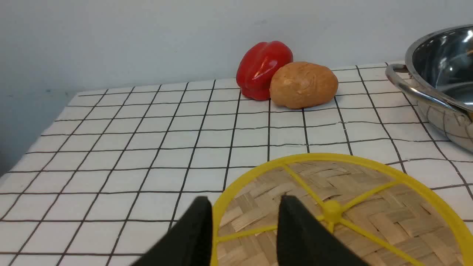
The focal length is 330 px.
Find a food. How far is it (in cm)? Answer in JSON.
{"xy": [304, 81], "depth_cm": 41.6}
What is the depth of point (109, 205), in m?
0.34
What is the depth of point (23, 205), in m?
0.35
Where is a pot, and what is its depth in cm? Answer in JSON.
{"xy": [439, 54], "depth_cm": 42.8}
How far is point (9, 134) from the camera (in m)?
0.63
